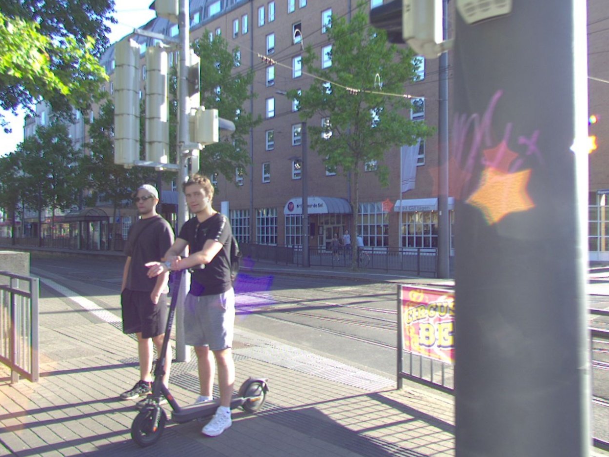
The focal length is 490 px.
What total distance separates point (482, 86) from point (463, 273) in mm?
20501

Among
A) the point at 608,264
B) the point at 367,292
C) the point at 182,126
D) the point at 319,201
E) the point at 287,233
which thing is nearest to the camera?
the point at 182,126

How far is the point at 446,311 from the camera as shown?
9.54 m

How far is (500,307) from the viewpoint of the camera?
10.1 metres

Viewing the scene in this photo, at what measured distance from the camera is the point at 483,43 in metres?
1.71

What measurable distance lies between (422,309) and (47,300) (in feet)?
25.2

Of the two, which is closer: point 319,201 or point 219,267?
point 219,267

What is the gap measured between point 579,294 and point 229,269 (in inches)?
438

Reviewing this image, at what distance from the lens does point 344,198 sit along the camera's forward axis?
1443 inches

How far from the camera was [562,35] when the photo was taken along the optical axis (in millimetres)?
1648

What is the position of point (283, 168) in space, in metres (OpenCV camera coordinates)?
(-1.74, -4.93, 41.53)

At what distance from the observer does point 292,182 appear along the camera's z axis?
134ft

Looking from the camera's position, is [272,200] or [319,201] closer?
[319,201]

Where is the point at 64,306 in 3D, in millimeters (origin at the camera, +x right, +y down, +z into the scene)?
(-4545, 1447, 9334)

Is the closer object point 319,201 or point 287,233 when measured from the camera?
point 319,201

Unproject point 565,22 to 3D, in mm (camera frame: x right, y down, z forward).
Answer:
(887, -678, 1640)

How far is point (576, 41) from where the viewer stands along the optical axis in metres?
1.67

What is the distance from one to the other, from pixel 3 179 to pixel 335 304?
208 ft

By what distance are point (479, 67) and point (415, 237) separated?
104 feet

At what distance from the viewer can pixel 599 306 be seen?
10.1 m

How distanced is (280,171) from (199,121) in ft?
119

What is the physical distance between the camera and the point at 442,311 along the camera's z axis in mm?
9560

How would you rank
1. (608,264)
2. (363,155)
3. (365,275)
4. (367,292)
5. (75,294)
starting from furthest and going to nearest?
(608,264) → (363,155) → (365,275) → (367,292) → (75,294)
